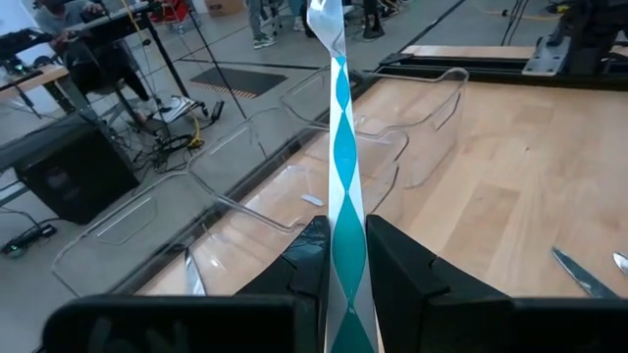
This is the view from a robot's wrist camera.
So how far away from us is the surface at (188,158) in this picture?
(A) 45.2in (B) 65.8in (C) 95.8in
(C) 95.8in
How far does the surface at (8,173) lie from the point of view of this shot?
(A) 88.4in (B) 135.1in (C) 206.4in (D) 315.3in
(A) 88.4in
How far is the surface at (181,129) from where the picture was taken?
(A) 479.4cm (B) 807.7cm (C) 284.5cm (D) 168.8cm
(C) 284.5cm
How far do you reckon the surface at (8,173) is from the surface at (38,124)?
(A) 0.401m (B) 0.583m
(A) 0.401m
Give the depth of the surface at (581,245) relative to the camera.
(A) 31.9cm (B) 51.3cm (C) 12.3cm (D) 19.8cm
(A) 31.9cm
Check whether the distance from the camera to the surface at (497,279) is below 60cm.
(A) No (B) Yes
(B) Yes
